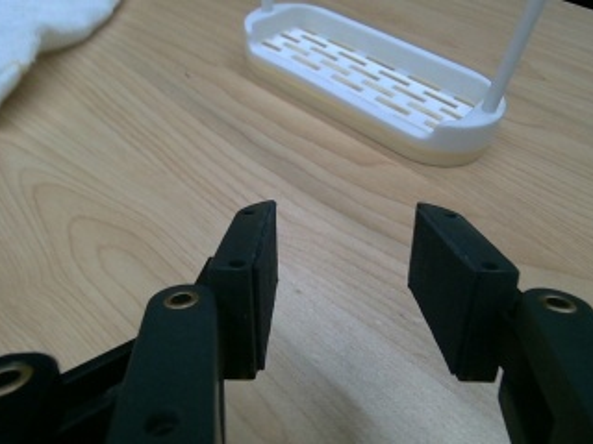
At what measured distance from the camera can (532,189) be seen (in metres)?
0.198

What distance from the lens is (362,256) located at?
167mm

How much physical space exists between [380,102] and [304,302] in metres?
0.126

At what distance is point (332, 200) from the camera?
0.187 meters

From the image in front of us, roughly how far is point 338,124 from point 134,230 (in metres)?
0.121

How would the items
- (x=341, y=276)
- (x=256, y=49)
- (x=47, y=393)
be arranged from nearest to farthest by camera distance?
1. (x=47, y=393)
2. (x=341, y=276)
3. (x=256, y=49)

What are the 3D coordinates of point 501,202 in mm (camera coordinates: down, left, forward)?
(-10, -100, 191)

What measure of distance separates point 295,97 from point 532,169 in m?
0.138

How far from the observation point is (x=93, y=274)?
0.512 ft

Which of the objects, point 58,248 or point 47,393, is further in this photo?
point 58,248

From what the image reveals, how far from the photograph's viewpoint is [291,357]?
137 mm

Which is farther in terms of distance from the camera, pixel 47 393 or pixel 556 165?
pixel 556 165

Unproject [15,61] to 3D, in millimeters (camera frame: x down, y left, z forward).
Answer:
(-87, 152, 223)

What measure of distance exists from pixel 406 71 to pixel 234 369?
0.716ft

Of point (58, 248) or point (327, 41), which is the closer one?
point (58, 248)

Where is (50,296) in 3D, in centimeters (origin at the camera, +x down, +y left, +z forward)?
(2.7, 8.9, 14.9)

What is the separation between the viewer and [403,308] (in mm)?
152

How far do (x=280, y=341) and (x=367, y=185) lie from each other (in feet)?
0.293

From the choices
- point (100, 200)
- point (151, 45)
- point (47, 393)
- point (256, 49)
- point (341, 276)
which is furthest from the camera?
point (151, 45)

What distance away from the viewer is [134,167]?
0.196 m

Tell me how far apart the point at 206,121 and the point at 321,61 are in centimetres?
8.2

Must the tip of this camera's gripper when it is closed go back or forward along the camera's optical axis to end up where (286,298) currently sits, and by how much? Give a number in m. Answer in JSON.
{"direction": "forward", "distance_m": 0.041}

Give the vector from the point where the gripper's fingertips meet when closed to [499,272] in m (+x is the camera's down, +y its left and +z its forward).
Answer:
(0.003, -0.023, -0.042)

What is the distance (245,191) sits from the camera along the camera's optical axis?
0.618ft

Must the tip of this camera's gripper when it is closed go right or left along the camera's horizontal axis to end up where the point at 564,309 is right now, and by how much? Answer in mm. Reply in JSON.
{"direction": "right", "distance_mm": 31}

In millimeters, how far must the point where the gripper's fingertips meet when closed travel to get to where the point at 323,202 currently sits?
76

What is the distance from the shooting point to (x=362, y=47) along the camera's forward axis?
25.5 cm
